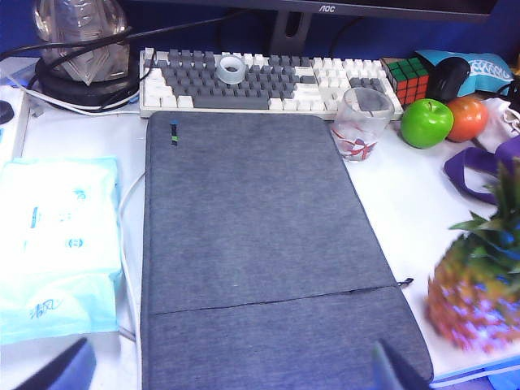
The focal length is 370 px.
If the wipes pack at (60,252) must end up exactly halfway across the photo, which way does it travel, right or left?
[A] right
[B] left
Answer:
[A]
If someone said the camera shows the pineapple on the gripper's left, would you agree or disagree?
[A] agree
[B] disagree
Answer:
[B]
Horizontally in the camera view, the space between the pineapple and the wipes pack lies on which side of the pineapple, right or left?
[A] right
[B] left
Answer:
[B]
